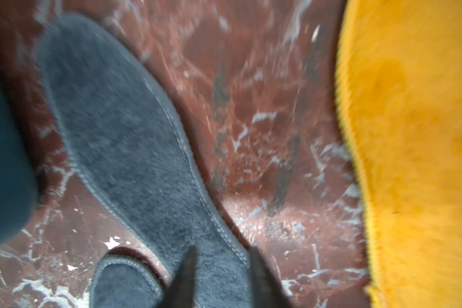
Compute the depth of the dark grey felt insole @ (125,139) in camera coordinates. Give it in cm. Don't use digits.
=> twelve centimetres
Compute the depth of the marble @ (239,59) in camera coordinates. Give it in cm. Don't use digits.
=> ten centimetres
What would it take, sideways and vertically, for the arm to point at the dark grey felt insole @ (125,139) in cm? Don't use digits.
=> six centimetres to the left; four centimetres up
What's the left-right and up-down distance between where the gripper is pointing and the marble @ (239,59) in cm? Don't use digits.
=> one centimetre to the right; nine centimetres up
